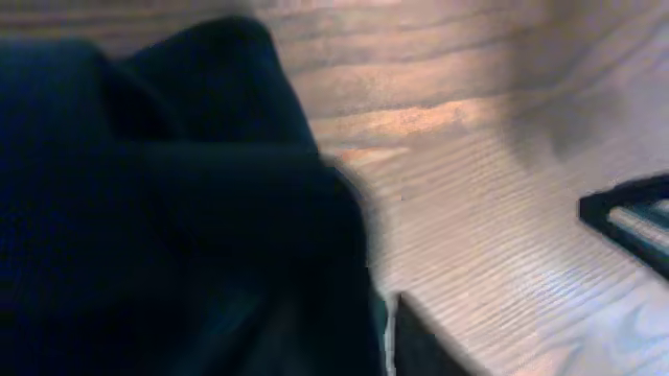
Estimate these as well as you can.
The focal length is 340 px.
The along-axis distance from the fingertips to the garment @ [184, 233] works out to 4.4 cm.
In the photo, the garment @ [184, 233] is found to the left of the gripper.
